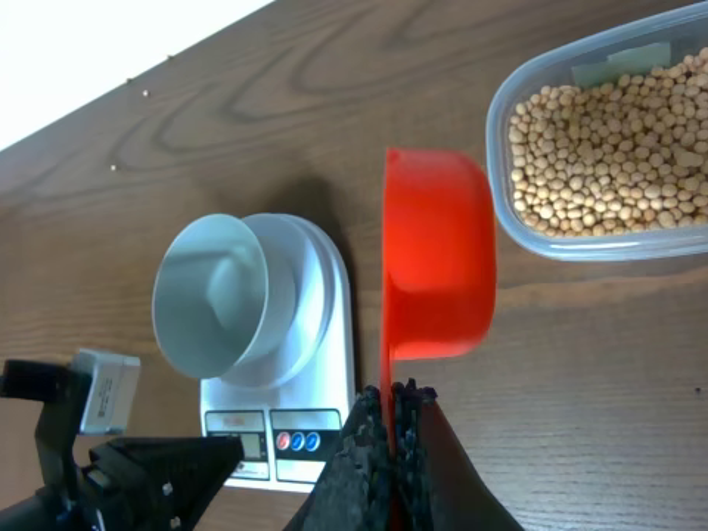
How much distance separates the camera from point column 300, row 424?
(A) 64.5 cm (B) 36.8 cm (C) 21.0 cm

B

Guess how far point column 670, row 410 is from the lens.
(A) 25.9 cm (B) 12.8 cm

A

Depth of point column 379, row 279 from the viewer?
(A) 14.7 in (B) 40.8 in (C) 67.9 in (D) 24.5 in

A

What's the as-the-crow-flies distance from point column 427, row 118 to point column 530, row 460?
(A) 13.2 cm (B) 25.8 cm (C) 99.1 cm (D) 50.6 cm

B

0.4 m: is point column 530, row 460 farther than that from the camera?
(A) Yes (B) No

B

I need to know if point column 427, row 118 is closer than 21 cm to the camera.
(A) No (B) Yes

A

